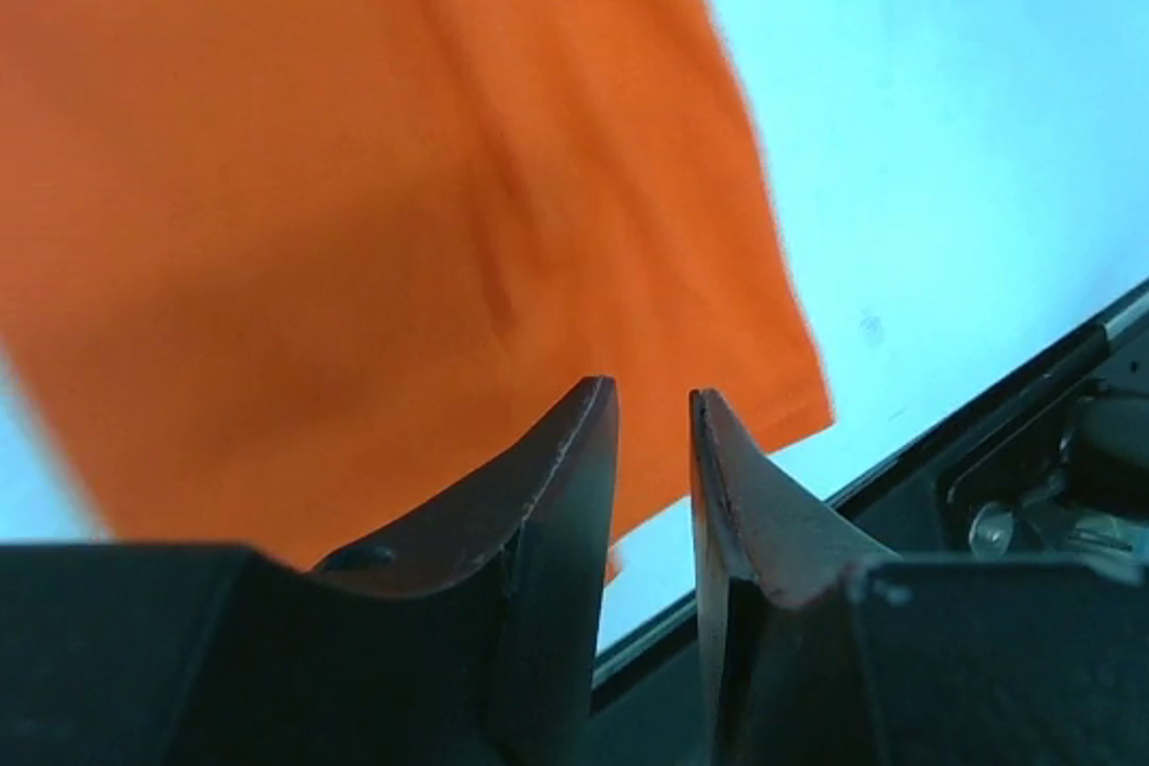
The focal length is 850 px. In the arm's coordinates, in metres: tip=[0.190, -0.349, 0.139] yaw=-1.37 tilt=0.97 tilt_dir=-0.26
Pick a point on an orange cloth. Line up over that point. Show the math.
Orange cloth: pixel (375, 148)
Going straight down, the gripper lands at: (449, 346)
Error right in the picture ~ -0.021 m
Error up in the picture ~ 0.056 m
Picture right, in the arm's axes = (cos(yaw), sin(yaw)) = (cos(-1.37), sin(-1.37)) = (0.199, -0.980)
Picture up, in the arm's axes = (-sin(yaw), cos(yaw)) = (0.980, 0.199)
Move = error right * picture right + error up * picture up = -0.021 * (0.199, -0.980) + 0.056 * (0.980, 0.199) = (0.051, 0.032) m
Target = tip + move = (0.190, -0.349) + (0.051, 0.032) = (0.241, -0.317) m
Distance to move = sqrt(0.051**2 + 0.032**2) = 0.060 m
Lined up before the move (within 0.02 m)? 0.060 >= 0.02, so no
